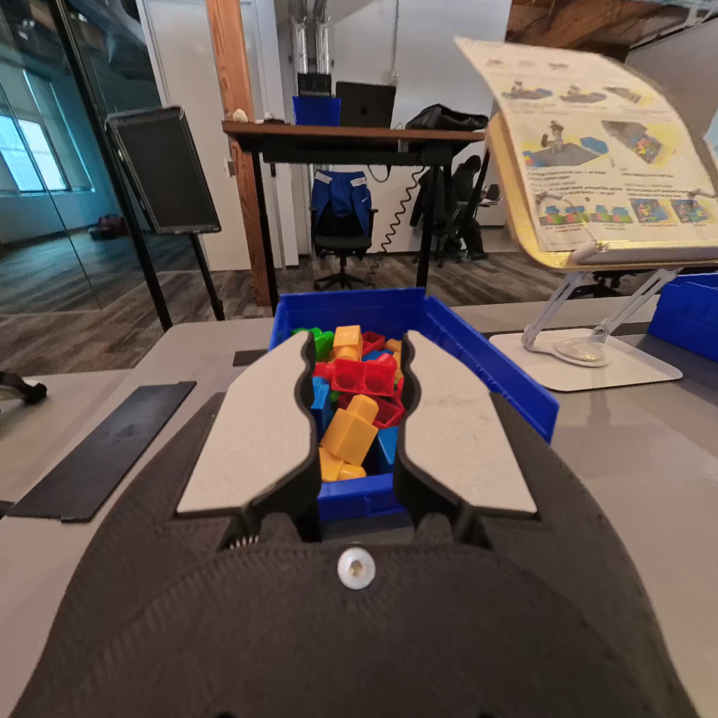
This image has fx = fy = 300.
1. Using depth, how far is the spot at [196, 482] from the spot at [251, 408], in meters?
approx. 0.024 m
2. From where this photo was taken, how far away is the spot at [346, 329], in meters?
approx. 0.391 m
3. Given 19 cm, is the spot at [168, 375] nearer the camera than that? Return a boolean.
false
